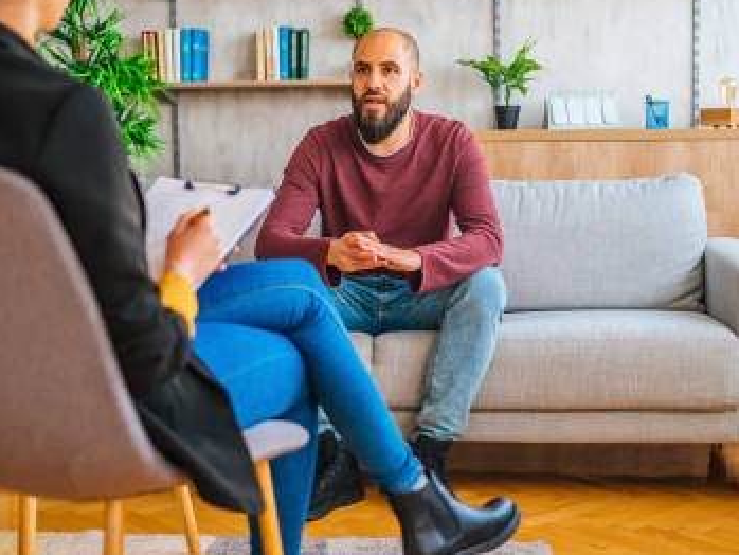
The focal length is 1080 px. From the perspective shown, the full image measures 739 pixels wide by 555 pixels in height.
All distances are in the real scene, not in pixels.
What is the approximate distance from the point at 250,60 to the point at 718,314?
249 centimetres

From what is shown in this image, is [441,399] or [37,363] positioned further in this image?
[441,399]

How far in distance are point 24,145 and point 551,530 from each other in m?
1.63

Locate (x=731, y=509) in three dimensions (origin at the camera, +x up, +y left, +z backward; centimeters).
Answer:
(-53, -83, -251)

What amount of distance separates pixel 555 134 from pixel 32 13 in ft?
9.90

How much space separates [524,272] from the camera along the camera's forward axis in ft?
9.88

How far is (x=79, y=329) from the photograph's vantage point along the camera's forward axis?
1131 mm

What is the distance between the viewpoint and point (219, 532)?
7.76 ft

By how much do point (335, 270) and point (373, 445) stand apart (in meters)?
0.98

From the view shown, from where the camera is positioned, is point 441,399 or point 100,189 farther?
point 441,399

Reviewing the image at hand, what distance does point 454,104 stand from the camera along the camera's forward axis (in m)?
4.51

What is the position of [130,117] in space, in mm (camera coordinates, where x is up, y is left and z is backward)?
(572, 857, -3826)

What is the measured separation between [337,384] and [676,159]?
272 cm

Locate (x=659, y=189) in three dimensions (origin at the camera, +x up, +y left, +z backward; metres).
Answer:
(0.25, -0.83, -3.11)

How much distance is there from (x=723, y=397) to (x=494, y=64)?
6.76 ft

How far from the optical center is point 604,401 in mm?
2551

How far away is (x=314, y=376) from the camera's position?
5.31 ft

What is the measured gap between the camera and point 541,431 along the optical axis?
258cm

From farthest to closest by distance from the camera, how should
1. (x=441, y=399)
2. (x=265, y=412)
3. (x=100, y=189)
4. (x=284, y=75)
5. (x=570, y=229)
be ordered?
1. (x=284, y=75)
2. (x=570, y=229)
3. (x=441, y=399)
4. (x=265, y=412)
5. (x=100, y=189)

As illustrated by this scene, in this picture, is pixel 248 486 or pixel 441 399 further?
pixel 441 399

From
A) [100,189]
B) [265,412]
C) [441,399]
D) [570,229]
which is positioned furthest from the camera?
[570,229]

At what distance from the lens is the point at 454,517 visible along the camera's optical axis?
1.80 metres

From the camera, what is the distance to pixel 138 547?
2263 mm
